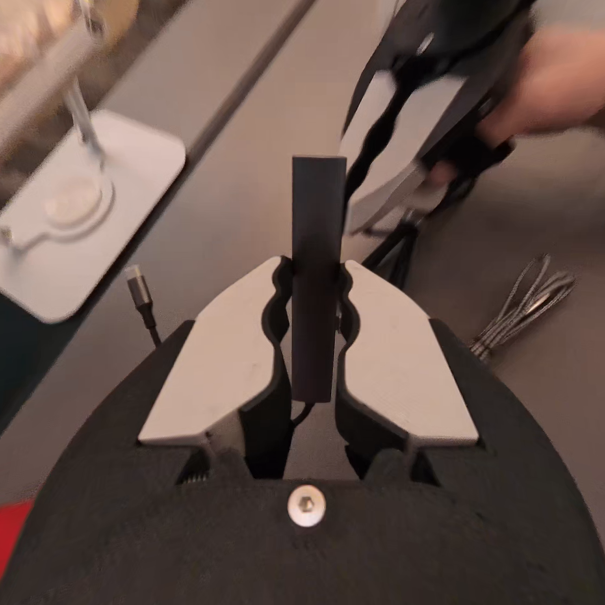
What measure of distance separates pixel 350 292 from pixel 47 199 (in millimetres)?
407

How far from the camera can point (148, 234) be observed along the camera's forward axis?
329 mm

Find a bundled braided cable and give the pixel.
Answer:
[524,303]

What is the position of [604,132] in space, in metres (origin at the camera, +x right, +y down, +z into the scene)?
(0.194, -0.110, 0.188)

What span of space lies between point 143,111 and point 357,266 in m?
0.403

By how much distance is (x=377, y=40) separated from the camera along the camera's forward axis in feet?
1.128

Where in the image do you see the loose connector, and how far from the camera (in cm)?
(141, 296), 15.5 cm

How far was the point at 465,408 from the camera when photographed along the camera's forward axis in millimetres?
69

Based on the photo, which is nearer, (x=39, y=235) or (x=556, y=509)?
(x=556, y=509)

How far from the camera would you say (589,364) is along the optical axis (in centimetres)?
22.4

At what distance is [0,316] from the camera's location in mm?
334

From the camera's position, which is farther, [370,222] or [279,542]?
[370,222]

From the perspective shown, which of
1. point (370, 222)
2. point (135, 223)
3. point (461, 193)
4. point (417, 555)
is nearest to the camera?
point (417, 555)

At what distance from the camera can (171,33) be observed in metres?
0.413

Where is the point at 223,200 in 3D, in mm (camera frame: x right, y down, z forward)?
(-81, -107, 324)

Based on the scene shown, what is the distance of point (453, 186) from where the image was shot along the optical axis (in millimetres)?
270

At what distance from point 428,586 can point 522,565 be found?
0.045ft

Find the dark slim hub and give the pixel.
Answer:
(318,275)

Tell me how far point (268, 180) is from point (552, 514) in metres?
0.322

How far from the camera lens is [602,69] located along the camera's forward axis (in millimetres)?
146
